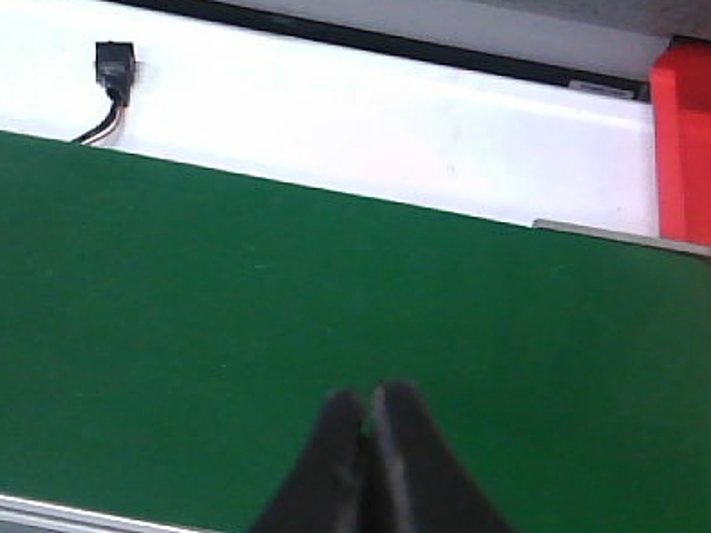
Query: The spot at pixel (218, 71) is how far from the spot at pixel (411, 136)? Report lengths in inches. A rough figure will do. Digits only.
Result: 5
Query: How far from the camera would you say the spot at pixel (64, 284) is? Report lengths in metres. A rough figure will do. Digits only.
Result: 0.33
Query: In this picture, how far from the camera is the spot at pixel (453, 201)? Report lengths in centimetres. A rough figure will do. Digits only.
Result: 46
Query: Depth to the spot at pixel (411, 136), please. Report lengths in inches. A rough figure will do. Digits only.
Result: 19
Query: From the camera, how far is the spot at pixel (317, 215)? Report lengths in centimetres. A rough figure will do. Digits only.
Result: 36
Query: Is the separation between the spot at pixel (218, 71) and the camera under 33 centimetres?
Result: no
